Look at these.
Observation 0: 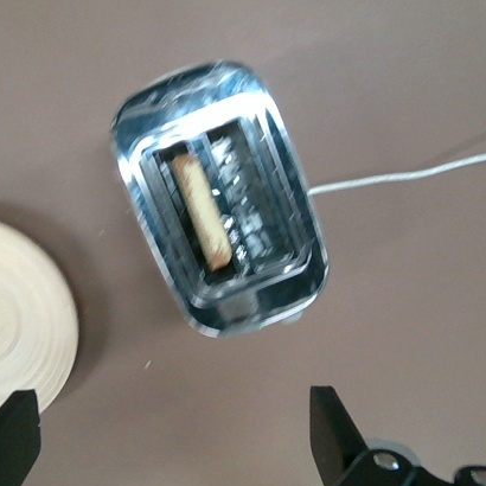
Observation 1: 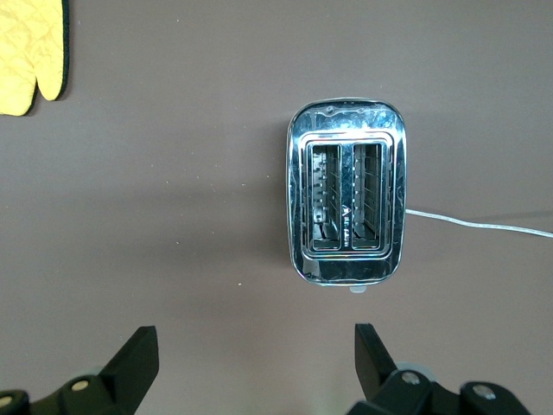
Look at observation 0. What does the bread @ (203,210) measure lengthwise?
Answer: 4.3 in
